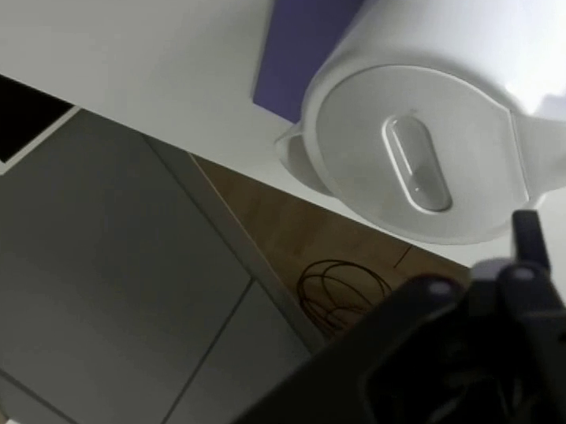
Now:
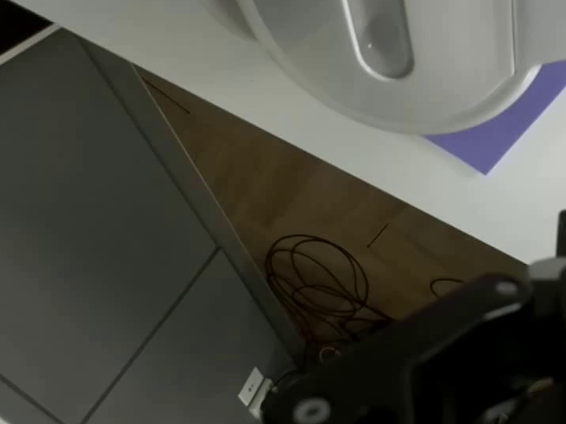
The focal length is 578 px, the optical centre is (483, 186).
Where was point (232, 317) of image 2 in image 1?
[271, 342]
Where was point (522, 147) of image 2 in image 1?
hidden
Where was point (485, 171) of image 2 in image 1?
hidden
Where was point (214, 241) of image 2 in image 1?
[249, 273]
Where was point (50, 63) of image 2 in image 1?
[89, 124]
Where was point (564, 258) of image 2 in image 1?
on the gripper
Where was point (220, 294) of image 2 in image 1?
[258, 322]
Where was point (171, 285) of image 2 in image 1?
[213, 318]
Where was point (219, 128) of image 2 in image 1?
hidden
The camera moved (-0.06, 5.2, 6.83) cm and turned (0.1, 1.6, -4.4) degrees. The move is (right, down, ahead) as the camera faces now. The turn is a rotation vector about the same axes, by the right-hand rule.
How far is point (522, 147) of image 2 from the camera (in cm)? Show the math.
In image 1: hidden, so can't triangulate
Depth by eye ~ 46.9 cm
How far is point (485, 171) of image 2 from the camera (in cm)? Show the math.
In image 1: hidden, so can't triangulate
Depth by eye ~ 49.0 cm
